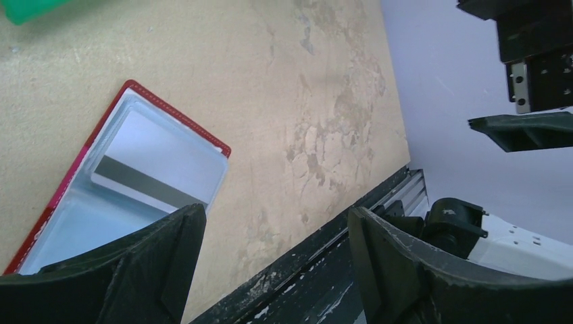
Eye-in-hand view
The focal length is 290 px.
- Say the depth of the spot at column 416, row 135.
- About 73.1cm.
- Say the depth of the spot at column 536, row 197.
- About 60.5cm.
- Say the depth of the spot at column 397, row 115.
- About 67.1cm.
